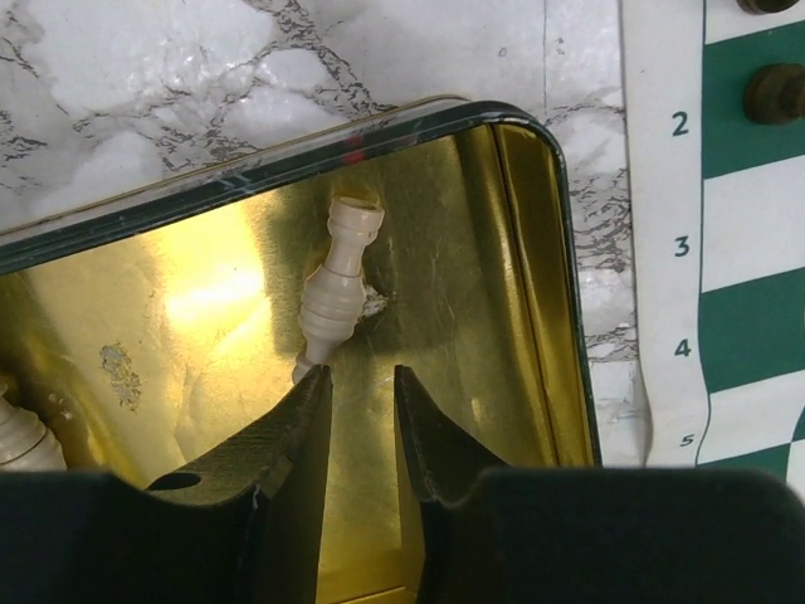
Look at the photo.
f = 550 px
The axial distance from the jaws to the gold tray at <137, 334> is 1.8 cm.
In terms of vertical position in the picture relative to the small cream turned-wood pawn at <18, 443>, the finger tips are further up.
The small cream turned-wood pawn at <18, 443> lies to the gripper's left.
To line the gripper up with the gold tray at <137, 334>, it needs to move 6.8 cm to the left.
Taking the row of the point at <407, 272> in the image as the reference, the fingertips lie below it.
